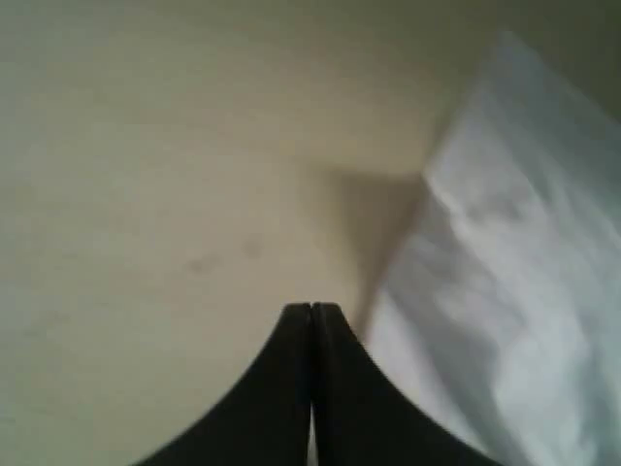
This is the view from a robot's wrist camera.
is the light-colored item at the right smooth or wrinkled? it looks wrinkled, with soft creases across it.
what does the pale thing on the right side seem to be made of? fabric, it looks like
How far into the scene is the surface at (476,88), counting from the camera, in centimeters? 31.6cm
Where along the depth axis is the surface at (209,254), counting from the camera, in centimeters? 23.5cm
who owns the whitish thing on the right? can't tell from the photo
